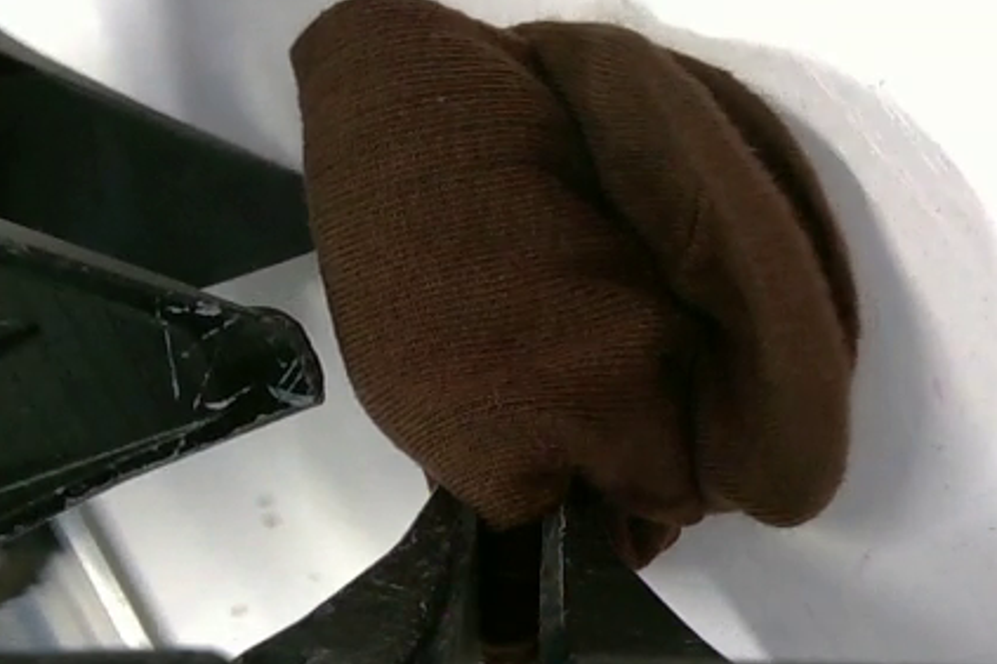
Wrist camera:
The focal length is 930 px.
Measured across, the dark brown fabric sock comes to 6.9 centimetres.
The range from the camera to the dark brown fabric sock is 12.2 centimetres.
